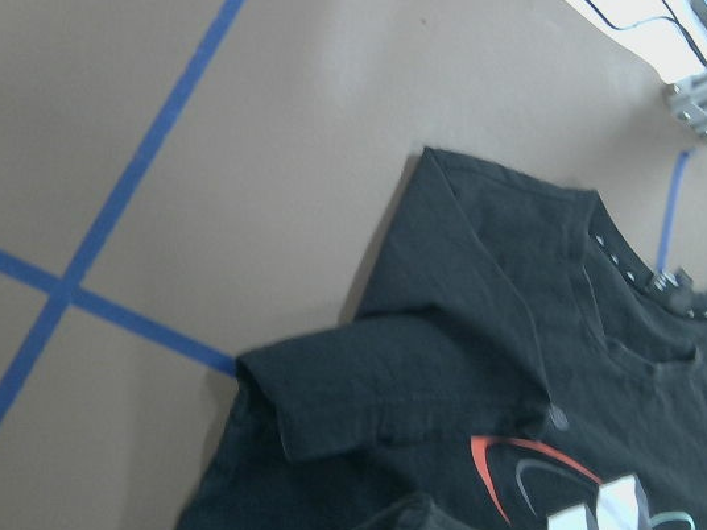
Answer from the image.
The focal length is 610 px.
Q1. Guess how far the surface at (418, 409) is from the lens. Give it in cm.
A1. It's roughly 38.9 centimeters from the lens.

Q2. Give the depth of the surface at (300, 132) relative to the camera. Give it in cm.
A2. 39.1 centimeters, roughly.

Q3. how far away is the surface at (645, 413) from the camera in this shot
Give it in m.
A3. I'd estimate 0.476 meters.

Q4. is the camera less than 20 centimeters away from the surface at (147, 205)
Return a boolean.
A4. false

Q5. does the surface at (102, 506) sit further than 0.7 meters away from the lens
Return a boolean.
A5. false

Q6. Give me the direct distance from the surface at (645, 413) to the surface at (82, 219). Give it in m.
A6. Close to 0.424 meters.

